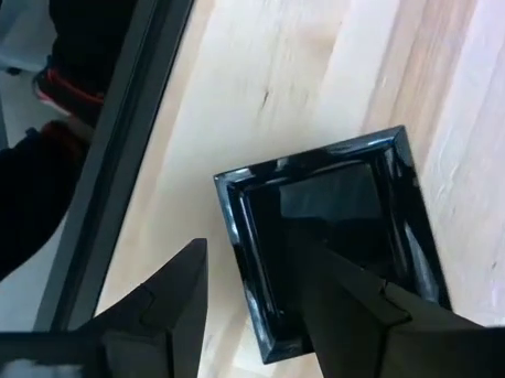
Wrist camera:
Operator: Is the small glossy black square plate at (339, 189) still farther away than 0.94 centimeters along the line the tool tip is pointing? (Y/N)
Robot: Y.
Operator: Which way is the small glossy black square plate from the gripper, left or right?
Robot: right
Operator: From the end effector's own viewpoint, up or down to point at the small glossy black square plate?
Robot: That's a move up.
